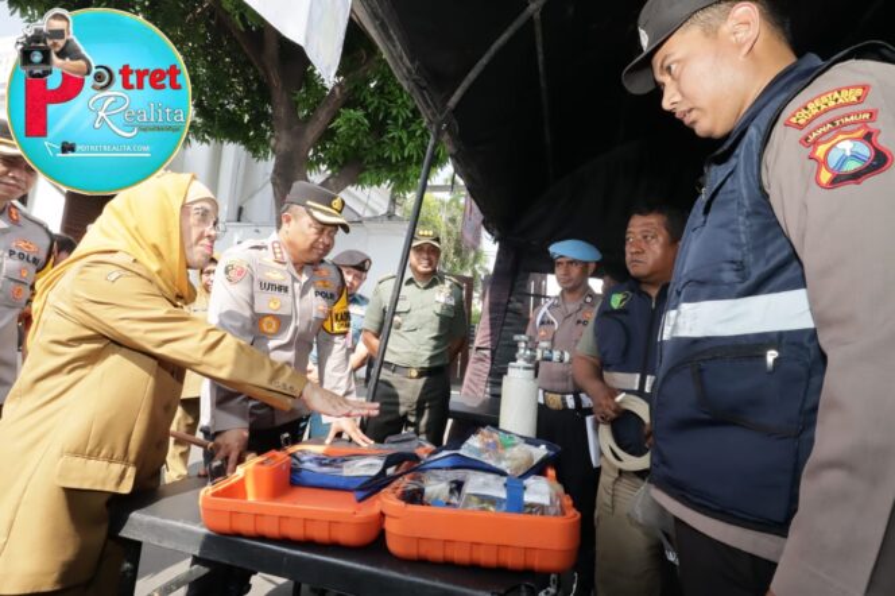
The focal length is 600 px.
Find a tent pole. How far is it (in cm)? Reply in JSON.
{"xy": [405, 260], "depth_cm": 235.6}
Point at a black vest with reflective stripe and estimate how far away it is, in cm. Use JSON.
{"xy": [737, 343], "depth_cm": 90.8}
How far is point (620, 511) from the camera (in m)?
1.855
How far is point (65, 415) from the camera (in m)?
1.263
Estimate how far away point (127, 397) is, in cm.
130.8
